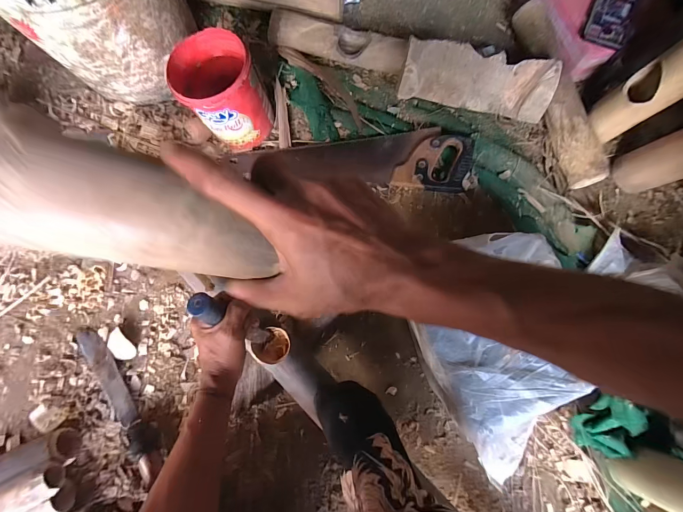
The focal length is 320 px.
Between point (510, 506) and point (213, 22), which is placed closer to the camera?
point (510, 506)

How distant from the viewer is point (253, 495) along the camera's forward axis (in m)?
0.559

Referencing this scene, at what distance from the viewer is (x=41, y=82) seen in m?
0.695

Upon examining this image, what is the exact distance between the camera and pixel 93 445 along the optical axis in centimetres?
57.2

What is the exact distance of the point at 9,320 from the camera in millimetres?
610

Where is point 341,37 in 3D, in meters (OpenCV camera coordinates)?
(-0.001, -0.463, 0.678)

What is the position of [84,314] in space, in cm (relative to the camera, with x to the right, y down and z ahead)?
(-49.8, 11.3, 61.9)

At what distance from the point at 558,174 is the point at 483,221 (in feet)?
0.603

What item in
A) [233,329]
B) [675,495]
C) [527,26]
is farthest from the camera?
[527,26]

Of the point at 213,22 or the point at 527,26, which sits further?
the point at 213,22

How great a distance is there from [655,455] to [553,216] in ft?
1.356

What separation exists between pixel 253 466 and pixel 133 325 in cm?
34.7

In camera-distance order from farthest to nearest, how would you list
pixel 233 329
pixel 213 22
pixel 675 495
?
pixel 213 22
pixel 675 495
pixel 233 329

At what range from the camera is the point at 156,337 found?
0.611 meters

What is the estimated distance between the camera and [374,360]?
1.968 ft

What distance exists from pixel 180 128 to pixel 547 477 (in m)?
0.969

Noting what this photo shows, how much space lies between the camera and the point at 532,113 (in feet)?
2.016

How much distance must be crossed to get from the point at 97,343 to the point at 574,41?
1.072 m

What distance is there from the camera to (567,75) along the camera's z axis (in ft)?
2.069

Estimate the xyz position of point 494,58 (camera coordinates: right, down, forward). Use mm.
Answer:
(283, -364, 590)

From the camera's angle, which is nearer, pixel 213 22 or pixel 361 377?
pixel 361 377

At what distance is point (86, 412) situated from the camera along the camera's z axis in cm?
57.9

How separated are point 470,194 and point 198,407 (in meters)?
0.588
